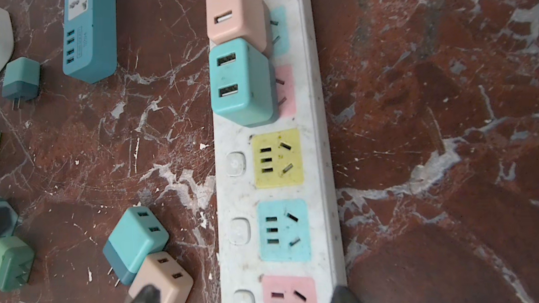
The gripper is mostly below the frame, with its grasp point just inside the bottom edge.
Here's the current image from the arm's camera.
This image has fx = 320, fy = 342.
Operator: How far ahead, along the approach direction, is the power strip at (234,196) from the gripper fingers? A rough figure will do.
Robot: I'd say 11 cm.
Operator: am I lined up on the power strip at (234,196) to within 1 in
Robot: No.
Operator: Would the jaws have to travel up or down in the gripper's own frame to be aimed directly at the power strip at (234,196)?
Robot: Move down.
